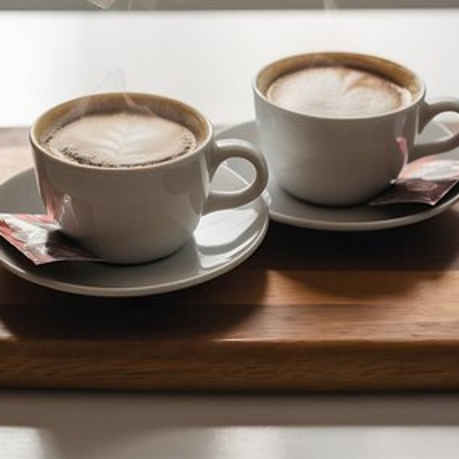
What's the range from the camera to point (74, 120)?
Around 98.6 cm.
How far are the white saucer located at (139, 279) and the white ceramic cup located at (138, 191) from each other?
approx 4.6 cm
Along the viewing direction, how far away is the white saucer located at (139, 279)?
92.8 cm, roughly.
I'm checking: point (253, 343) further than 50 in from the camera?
no
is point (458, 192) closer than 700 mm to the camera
no
